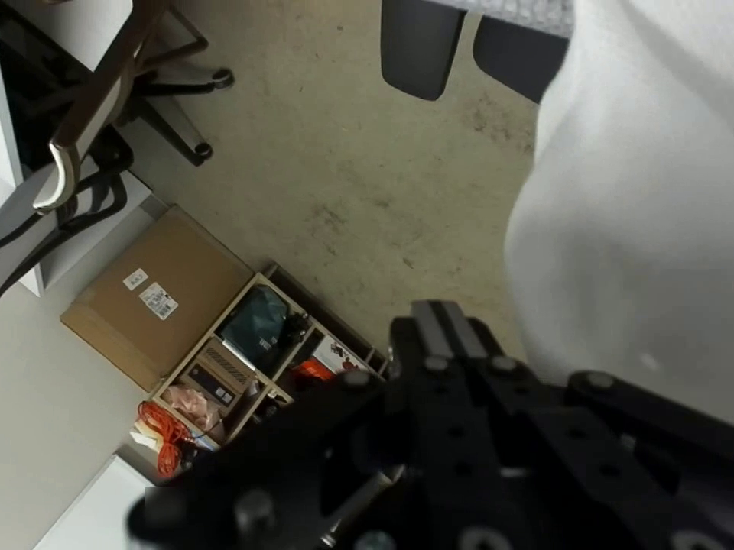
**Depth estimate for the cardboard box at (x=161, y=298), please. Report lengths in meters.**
Around 2.207 meters.

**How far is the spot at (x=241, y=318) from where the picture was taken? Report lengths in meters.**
Around 2.302 meters.

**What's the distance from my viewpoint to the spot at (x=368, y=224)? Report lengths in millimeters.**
Around 1925 millimeters.

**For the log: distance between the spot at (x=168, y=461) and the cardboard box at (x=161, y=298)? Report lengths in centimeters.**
Around 63.0 centimeters.

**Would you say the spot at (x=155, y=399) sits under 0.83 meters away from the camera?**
No.

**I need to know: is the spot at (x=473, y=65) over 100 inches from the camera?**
No.

